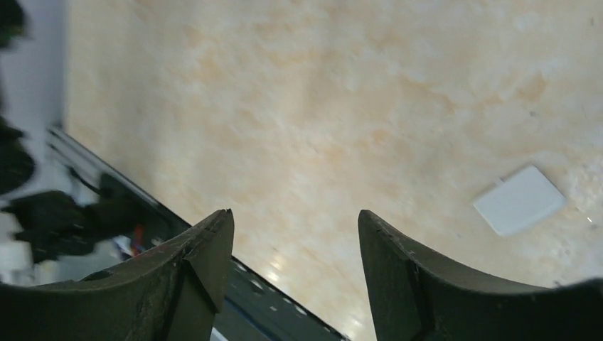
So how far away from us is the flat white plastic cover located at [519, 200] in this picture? 22.3 cm
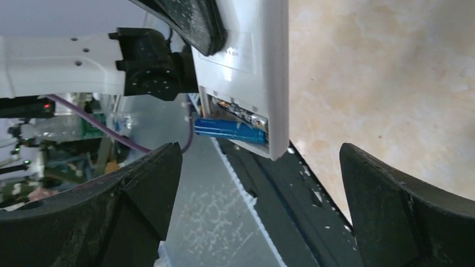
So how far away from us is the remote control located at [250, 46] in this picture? 11.8 cm
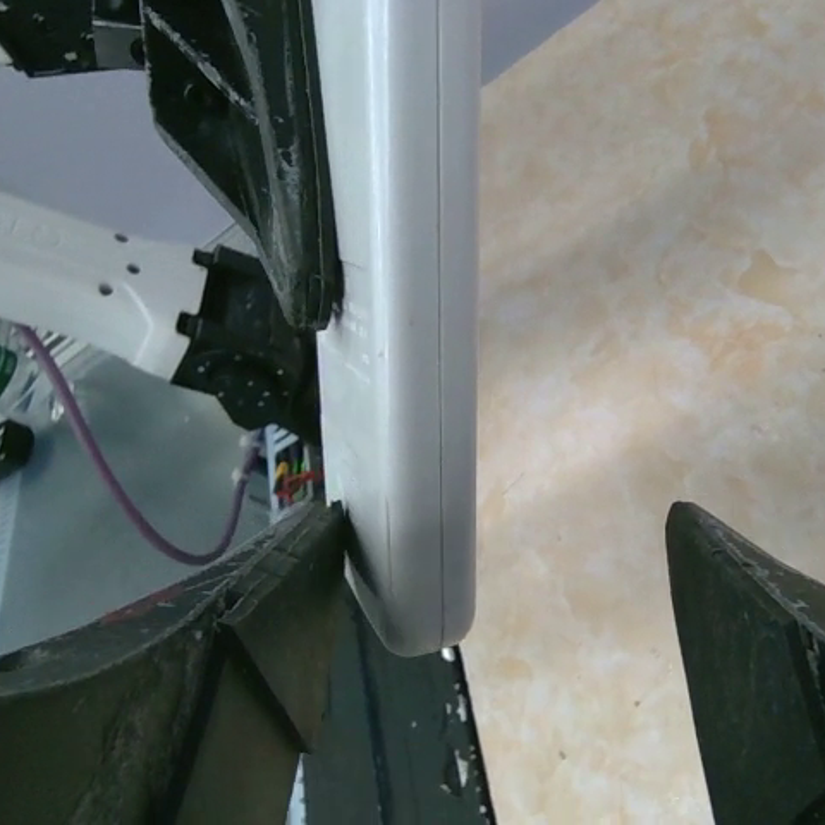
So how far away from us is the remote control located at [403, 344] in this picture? 11.0 cm
